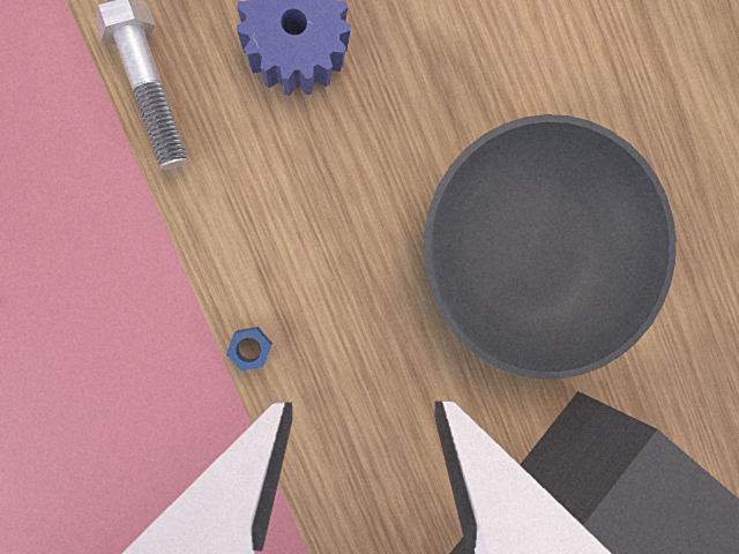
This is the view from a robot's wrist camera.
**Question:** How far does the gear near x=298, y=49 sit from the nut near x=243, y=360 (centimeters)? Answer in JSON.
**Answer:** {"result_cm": 12.6}

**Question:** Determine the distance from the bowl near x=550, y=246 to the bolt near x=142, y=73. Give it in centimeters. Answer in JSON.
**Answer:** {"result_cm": 18.2}

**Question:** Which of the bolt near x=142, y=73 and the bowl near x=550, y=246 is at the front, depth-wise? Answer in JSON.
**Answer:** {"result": "bolt"}

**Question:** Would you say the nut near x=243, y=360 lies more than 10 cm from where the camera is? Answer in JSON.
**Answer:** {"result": true}

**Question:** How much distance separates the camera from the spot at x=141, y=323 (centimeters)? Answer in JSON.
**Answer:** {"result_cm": 22.4}

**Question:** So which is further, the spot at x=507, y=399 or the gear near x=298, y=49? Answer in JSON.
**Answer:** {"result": "spot at x=507, y=399"}

